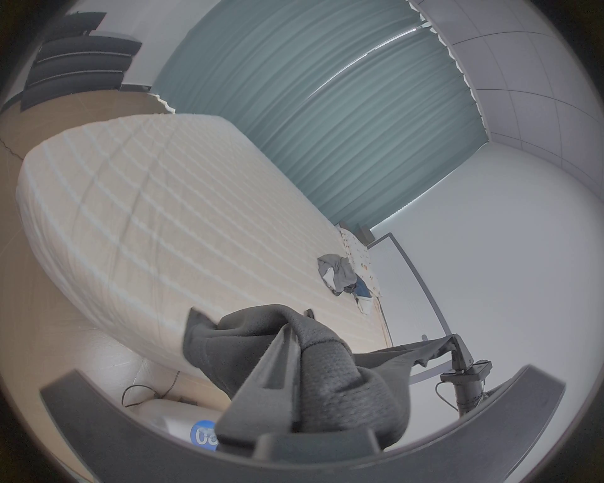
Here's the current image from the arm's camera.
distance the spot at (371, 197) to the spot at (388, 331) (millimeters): 1476
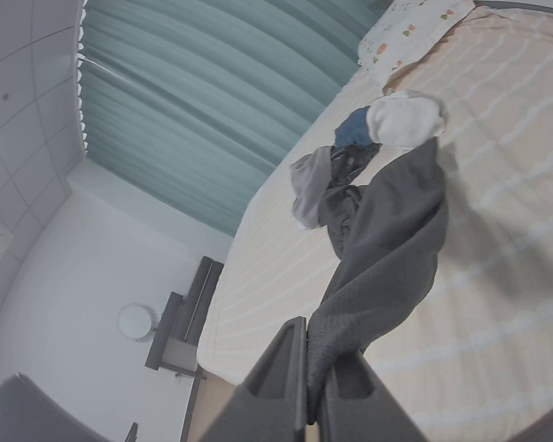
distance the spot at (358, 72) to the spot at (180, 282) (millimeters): 3232
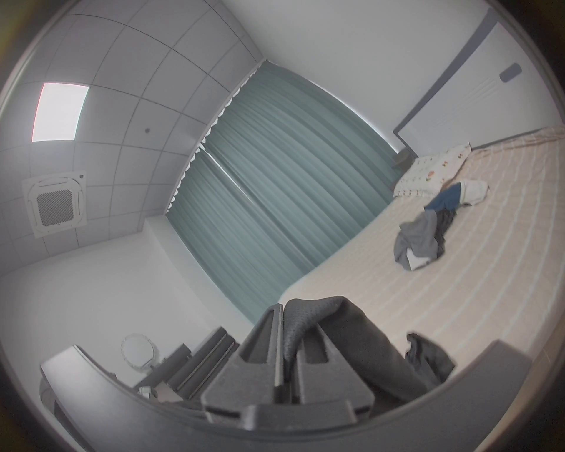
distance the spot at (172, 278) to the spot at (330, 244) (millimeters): 2680
